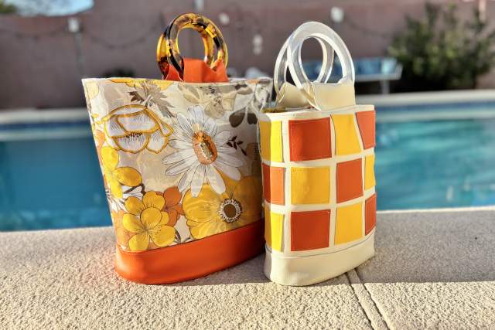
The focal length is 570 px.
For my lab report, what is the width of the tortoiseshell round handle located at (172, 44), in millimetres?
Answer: Around 97 millimetres, I'd say.
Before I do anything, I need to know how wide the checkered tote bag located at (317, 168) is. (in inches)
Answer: The checkered tote bag located at (317, 168): about 5.7 inches.
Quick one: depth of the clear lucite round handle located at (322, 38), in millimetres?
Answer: Maybe 806 millimetres.
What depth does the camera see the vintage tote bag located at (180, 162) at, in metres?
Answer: Around 0.784 metres.
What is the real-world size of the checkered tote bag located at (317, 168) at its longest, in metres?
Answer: I'd guess 0.347 metres.
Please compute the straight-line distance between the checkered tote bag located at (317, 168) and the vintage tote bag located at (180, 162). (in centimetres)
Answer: Best guess: 18.7 centimetres.
